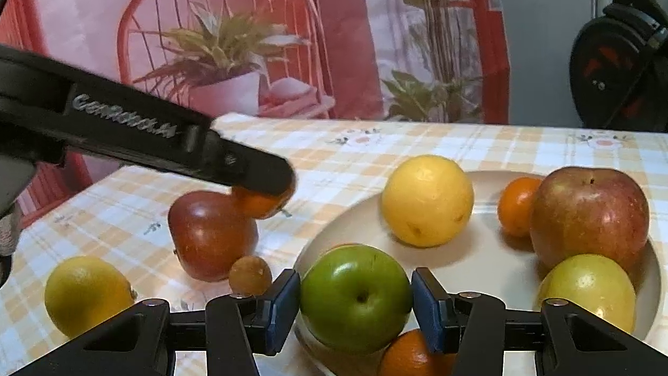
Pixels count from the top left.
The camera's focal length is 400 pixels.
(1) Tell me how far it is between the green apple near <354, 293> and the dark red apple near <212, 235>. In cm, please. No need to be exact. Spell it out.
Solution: Thirteen centimetres.
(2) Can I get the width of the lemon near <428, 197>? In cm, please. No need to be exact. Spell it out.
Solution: Five centimetres.
